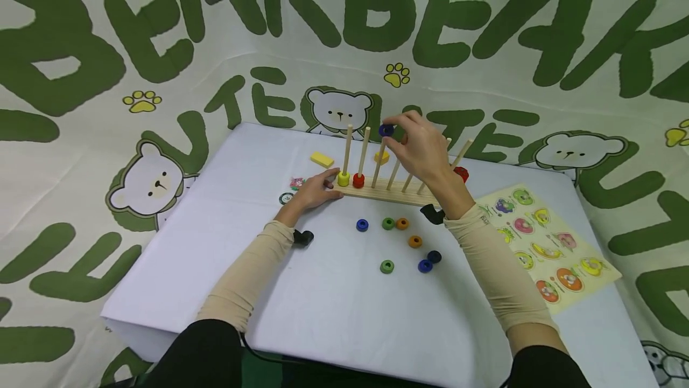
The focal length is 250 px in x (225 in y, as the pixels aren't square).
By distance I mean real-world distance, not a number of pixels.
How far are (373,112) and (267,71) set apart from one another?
0.285 m

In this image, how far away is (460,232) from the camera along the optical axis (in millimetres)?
381

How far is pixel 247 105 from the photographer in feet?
2.321

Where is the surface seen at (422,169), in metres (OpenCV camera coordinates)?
(0.110, -0.040, 0.380)

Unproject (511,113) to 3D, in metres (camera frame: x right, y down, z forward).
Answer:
(0.383, -0.213, 0.593)

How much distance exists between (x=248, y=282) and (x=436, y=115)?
1.866 feet

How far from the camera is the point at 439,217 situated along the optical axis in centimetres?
42.4

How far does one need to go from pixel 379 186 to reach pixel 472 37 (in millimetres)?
385

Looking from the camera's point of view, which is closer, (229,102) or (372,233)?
(372,233)

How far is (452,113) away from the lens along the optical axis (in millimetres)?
610

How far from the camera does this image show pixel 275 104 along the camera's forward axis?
2.279 ft

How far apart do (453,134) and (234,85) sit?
0.576 meters

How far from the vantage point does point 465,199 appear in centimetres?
37.8

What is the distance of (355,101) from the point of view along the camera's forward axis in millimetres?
644

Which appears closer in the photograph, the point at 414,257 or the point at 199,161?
the point at 414,257

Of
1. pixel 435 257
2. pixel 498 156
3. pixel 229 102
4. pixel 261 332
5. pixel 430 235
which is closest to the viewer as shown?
pixel 261 332

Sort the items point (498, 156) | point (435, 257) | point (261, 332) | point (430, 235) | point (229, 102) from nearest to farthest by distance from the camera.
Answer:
1. point (261, 332)
2. point (435, 257)
3. point (430, 235)
4. point (229, 102)
5. point (498, 156)

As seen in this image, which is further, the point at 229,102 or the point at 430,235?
the point at 229,102

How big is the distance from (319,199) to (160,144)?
37.2cm

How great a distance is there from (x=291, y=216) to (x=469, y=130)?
1.659ft

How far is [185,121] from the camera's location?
577 millimetres

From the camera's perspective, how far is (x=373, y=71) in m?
0.558

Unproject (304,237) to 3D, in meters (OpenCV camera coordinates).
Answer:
(-0.097, 0.103, 0.521)
